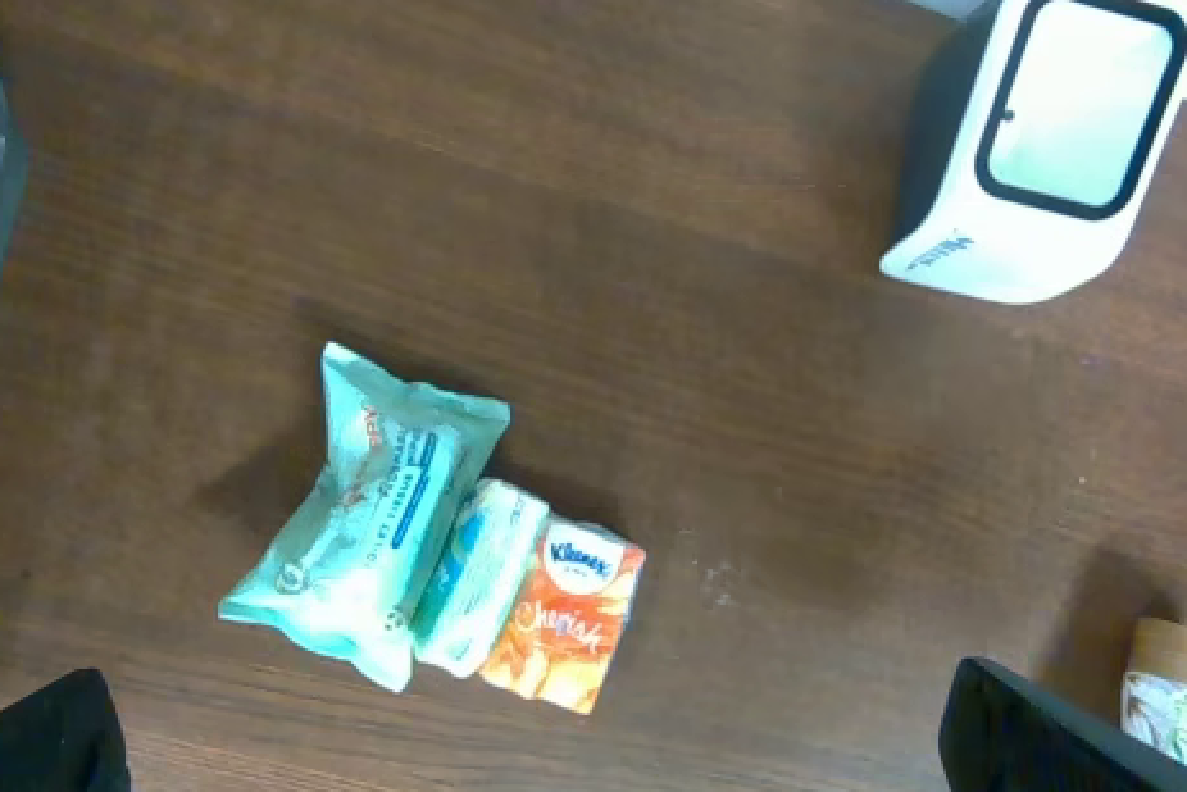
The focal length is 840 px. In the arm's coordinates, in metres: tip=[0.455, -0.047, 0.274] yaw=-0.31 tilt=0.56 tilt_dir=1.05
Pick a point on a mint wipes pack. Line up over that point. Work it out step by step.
Mint wipes pack: at (334, 585)
Spot straight below the gripper: (457, 557)
Offset right in the picture ≈ -0.047 m
Offset up in the picture ≈ -0.010 m
Picture right, in the arm's axes = (cos(yaw), sin(yaw)) = (cos(-0.31), sin(-0.31)) = (0.952, -0.305)
Picture up, in the arm's axes = (-sin(yaw), cos(yaw)) = (0.305, 0.952)
Move = offset right × picture right + offset up × picture up = -0.047 × (0.952, -0.305) + (-0.010) × (0.305, 0.952) = (-0.048, 0.005) m
Target = tip + move = (0.455, -0.047) + (-0.048, 0.005) = (0.407, -0.042) m
Length of the move = √((-0.048)² + 0.005²) = 0.048 m
Lined up before moving (within 0.02 m)? 0.048 ≥ 0.02, so no
